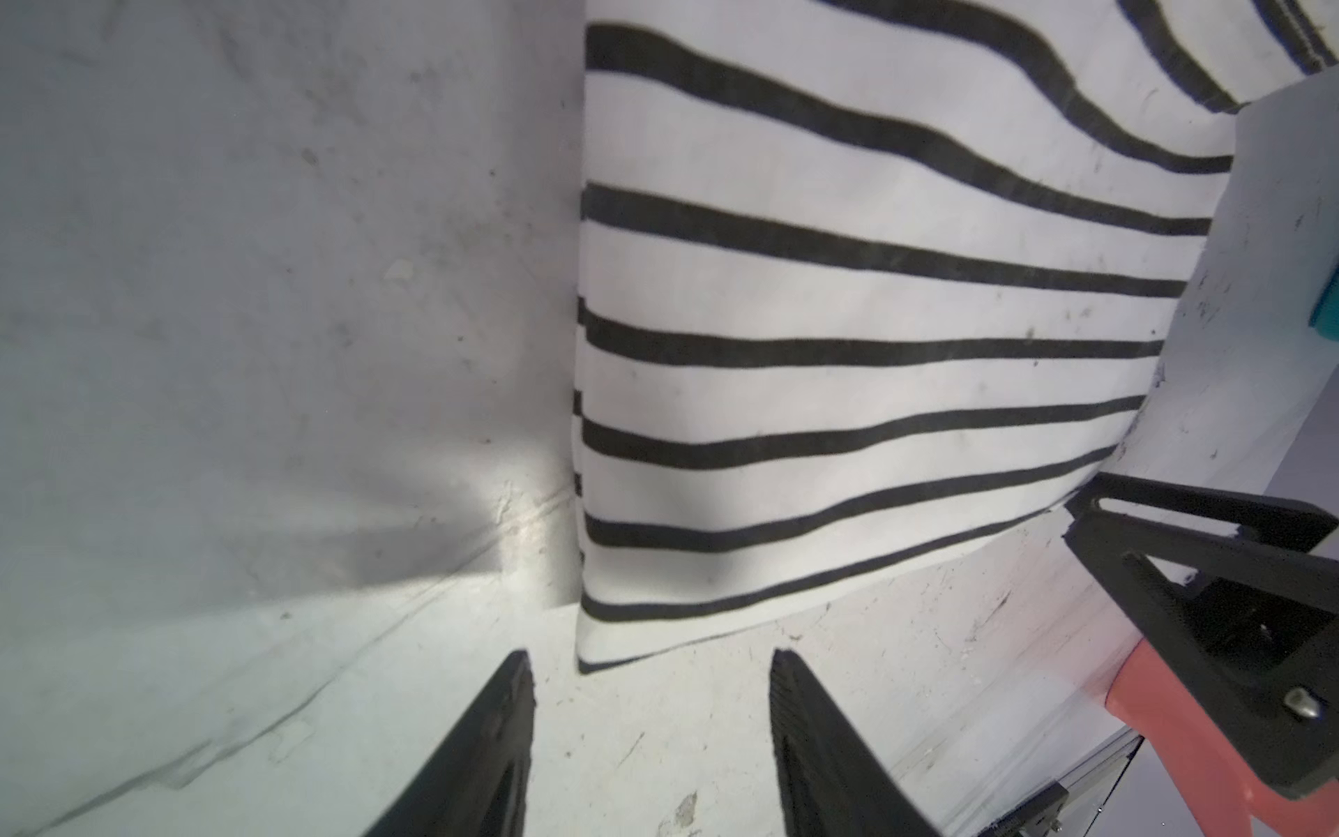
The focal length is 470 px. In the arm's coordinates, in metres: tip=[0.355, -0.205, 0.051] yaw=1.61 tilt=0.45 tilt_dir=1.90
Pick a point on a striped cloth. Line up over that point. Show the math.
Striped cloth: pixel (899, 201)
Going straight down, the gripper lands at: (598, 576)
Gap right in the picture ≈ 0.048 m
Gap up in the picture ≈ 0.084 m
Picture right, in the arm's axes = (cos(yaw), sin(yaw)) = (cos(1.61), sin(1.61)) = (-0.039, 0.999)
Picture up, in the arm's axes = (-sin(yaw), cos(yaw)) = (-0.999, -0.039)
Move = gap right × picture right + gap up × picture up = 0.048 × (-0.039, 0.999) + 0.084 × (-0.999, -0.039) = (-0.086, 0.045) m
Goal = tip + move = (0.355, -0.205) + (-0.086, 0.045) = (0.269, -0.160) m
Length of the move = √((-0.086)² + 0.045²) = 0.097 m
Already lined up (within 0.02 m)? 0.097 ≥ 0.02, so no
